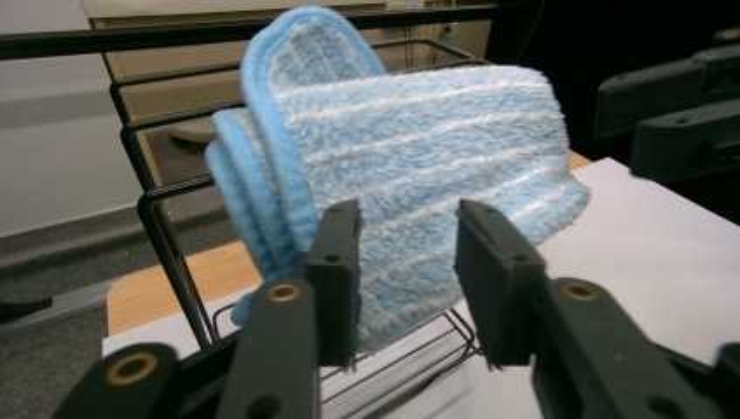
Do you think pixel (166, 27) or the cloth at (419, 149) is closer to the camera?
Measured from the camera, the closer of pixel (166, 27) and the cloth at (419, 149) is the cloth at (419, 149).
depth of pixel (56, 184)
Along the camera's viewing axis, pixel (56, 184) is 114.8 centimeters out.
So is pixel (386, 35) further from the camera than 90 centimeters, would you say? (Y/N)
Y.
The cloth at (419, 149) to pixel (456, 93), how far?
Measured point to point, the cloth at (419, 149) and pixel (456, 93) are 3.0 centimeters apart.
I need to know: is pixel (32, 126) nearer the camera than pixel (248, 287) is? (Y/N)
N.
What's the 3D distance pixel (32, 126) to pixel (166, 27)?
The real-world distance between pixel (32, 126) and pixel (166, 27) is approximately 55.7 centimeters.
Can you tell me whether pixel (311, 302) or pixel (456, 93) is closer to the camera?
In this photo, of pixel (311, 302) and pixel (456, 93), the one closer to the camera is pixel (311, 302).
